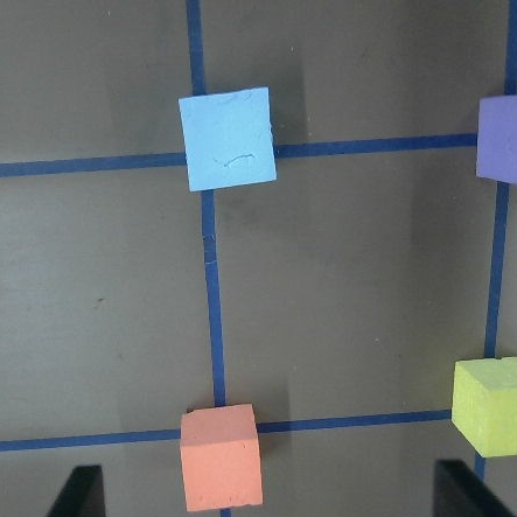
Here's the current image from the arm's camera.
How far forward, along the gripper's axis, is the yellow cube from the tips of the jaws?
252mm
Is the yellow cube to the gripper's left or to its right?
Right
